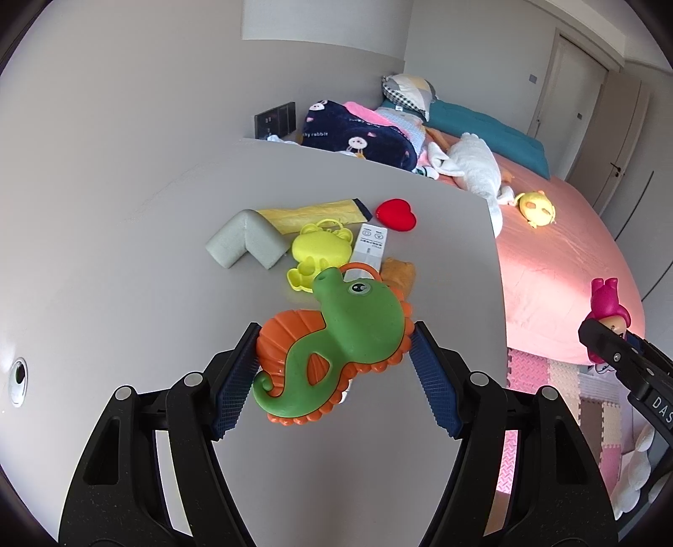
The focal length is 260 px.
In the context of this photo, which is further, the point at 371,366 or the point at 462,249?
the point at 462,249

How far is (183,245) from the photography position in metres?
0.251

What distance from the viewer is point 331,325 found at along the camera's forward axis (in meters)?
0.099

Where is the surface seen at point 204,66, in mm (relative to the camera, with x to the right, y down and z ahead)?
(-220, -330, 285)

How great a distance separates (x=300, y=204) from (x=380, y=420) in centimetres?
25.7

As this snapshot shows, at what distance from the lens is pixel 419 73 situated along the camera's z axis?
209.6cm

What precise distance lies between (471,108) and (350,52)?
2.174 m

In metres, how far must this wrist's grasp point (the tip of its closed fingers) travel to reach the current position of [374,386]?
0.075

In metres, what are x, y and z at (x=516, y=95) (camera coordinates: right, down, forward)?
(1.944, -1.883, 1.848)

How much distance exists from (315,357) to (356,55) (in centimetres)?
122.4

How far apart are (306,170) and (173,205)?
0.208 metres

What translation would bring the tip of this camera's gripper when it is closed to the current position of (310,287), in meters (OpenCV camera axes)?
(-0.024, -0.018, 0.094)

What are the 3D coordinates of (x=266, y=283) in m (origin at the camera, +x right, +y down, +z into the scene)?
(-0.066, 0.014, 0.231)

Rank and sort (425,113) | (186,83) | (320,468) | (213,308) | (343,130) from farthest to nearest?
(425,113), (343,130), (186,83), (213,308), (320,468)

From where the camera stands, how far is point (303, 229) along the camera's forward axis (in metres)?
0.250

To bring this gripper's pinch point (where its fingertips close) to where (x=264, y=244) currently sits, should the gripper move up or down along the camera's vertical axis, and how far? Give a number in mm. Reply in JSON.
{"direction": "up", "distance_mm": 56}

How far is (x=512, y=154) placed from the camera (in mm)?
1466

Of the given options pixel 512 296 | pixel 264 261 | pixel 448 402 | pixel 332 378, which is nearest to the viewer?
pixel 448 402

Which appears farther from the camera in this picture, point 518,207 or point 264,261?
point 518,207

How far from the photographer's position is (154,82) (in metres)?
0.219

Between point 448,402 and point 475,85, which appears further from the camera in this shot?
point 475,85

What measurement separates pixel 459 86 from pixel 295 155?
2.767 metres

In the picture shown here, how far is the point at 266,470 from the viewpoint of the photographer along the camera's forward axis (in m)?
0.127

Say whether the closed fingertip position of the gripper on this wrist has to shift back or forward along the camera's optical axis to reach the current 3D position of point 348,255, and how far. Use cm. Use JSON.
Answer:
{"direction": "forward", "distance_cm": 9.8}

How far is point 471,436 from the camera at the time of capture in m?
0.051

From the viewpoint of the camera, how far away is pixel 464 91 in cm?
207.9

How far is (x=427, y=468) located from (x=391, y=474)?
0.027m
